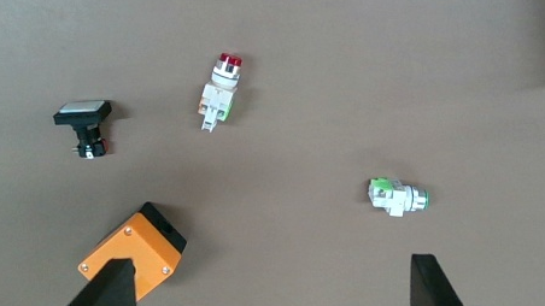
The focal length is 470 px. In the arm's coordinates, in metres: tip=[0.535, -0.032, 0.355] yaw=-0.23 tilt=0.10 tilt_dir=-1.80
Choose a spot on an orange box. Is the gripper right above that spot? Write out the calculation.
Orange box: pixel (132, 245)
Going straight down, the gripper lands at: (295, 84)
Gap right in the image ≈ -0.172 m
Gap up in the image ≈ -0.153 m
Image right, in the arm's axes = (cos(yaw), sin(yaw)) = (cos(-0.23), sin(-0.23)) = (0.974, -0.228)
Image up, in the arm's axes = (-sin(yaw), cos(yaw)) = (0.228, 0.974)
Move = gap right * image right + gap up * image up = -0.172 * (0.974, -0.228) + (-0.153) * (0.228, 0.974) = (-0.202, -0.110) m
New position = tip + move = (0.535, -0.032) + (-0.202, -0.110) = (0.333, -0.142) m
Distance to move = sqrt((-0.202)^2 + (-0.110)^2) = 0.230 m
Lined up (within 0.02 m)? 0.230 >= 0.02, so no
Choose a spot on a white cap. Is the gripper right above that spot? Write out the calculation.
White cap: pixel (86, 127)
Going straight down, the gripper lands at: (295, 84)
Gap right in the image ≈ -0.225 m
Gap up in the image ≈ -0.036 m
Image right, in the arm's axes = (cos(yaw), sin(yaw)) = (cos(-0.23), sin(-0.23)) = (0.974, -0.228)
Image up, in the arm's axes = (-sin(yaw), cos(yaw)) = (0.228, 0.974)
Move = gap right * image right + gap up * image up = -0.225 * (0.974, -0.228) + (-0.036) * (0.228, 0.974) = (-0.227, 0.016) m
New position = tip + move = (0.535, -0.032) + (-0.227, 0.016) = (0.308, -0.016) m
Distance to move = sqrt((-0.227)^2 + 0.016^2) = 0.228 m
Lined up (within 0.02 m)? 0.228 >= 0.02, so no
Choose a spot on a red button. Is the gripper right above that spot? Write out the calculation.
Red button: pixel (218, 93)
Going straight down, the gripper lands at: (295, 84)
Gap right in the image ≈ -0.080 m
Gap up in the image ≈ -0.002 m
Image right, in the arm's axes = (cos(yaw), sin(yaw)) = (cos(-0.23), sin(-0.23)) = (0.974, -0.228)
Image up, in the arm's axes = (-sin(yaw), cos(yaw)) = (0.228, 0.974)
Move = gap right * image right + gap up * image up = -0.080 * (0.974, -0.228) + (-0.002) * (0.228, 0.974) = (-0.078, 0.016) m
New position = tip + move = (0.535, -0.032) + (-0.078, 0.016) = (0.457, -0.016) m
Distance to move = sqrt((-0.078)^2 + 0.016^2) = 0.080 m
Lined up (within 0.02 m)? 0.080 >= 0.02, so no
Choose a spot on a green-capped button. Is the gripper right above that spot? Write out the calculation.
Green-capped button: pixel (400, 196)
Going straight down, the gripper lands at: (295, 84)
Gap right in the image ≈ 0.112 m
Gap up in the image ≈ -0.119 m
Image right, in the arm's axes = (cos(yaw), sin(yaw)) = (cos(-0.23), sin(-0.23)) = (0.974, -0.228)
Image up, in the arm's axes = (-sin(yaw), cos(yaw)) = (0.228, 0.974)
Move = gap right * image right + gap up * image up = 0.112 * (0.974, -0.228) + (-0.119) * (0.228, 0.974) = (0.082, -0.141) m
New position = tip + move = (0.535, -0.032) + (0.082, -0.141) = (0.617, -0.173) m
Distance to move = sqrt(0.082^2 + (-0.141)^2) = 0.163 m
Lined up (within 0.02 m)? 0.163 >= 0.02, so no
